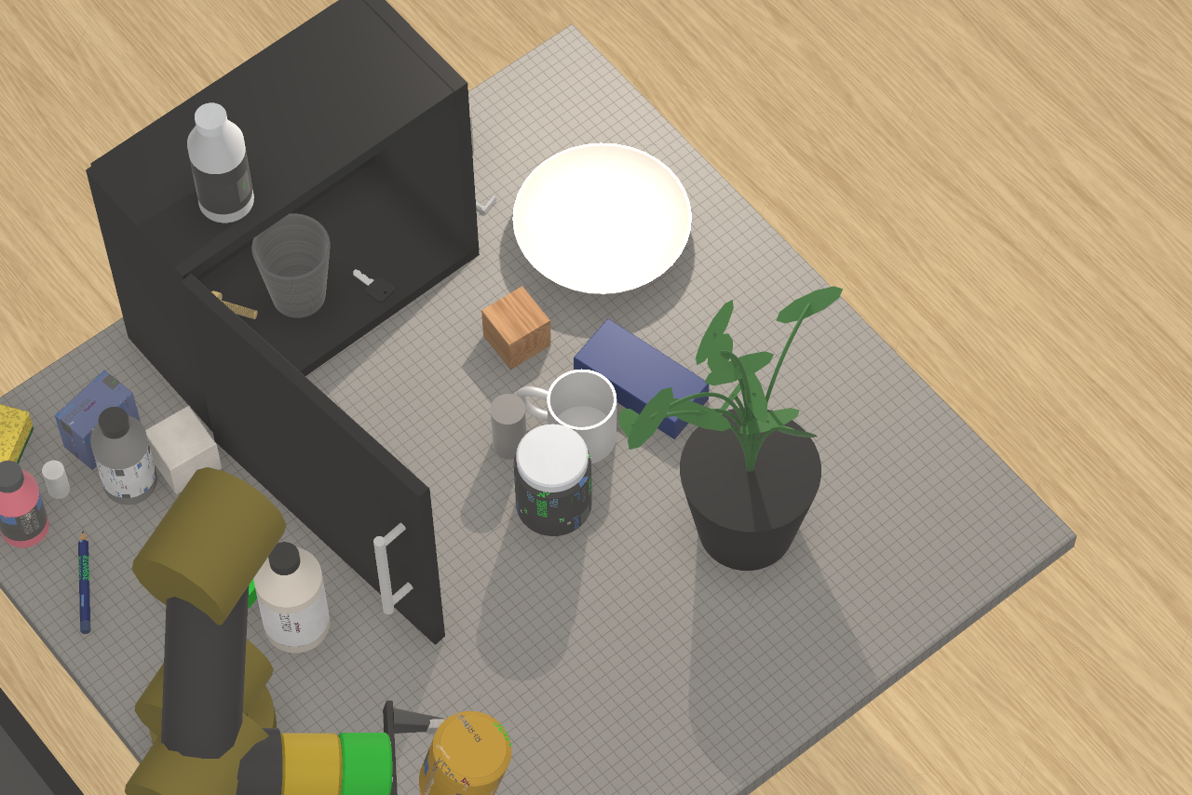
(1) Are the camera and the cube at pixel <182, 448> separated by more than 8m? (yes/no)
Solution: No.
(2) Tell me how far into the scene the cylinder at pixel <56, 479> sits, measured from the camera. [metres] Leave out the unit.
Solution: 3.33
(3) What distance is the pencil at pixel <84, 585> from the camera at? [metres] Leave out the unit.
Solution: 3.31
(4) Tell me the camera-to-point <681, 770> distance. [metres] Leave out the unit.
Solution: 3.22
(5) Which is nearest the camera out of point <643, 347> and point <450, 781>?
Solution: point <450, 781>
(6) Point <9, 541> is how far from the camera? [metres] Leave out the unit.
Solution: 3.33
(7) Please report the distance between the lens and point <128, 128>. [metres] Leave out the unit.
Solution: 4.65
